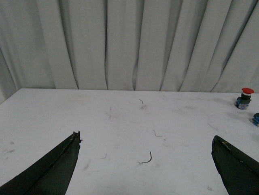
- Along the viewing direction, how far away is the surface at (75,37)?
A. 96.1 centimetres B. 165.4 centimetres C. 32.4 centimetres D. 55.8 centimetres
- D. 55.8 centimetres
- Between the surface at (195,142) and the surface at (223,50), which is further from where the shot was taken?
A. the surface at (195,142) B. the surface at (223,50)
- B. the surface at (223,50)
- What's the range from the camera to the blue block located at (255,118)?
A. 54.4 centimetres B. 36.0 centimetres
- A. 54.4 centimetres
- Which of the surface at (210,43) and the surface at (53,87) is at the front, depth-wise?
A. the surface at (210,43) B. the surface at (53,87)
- A. the surface at (210,43)
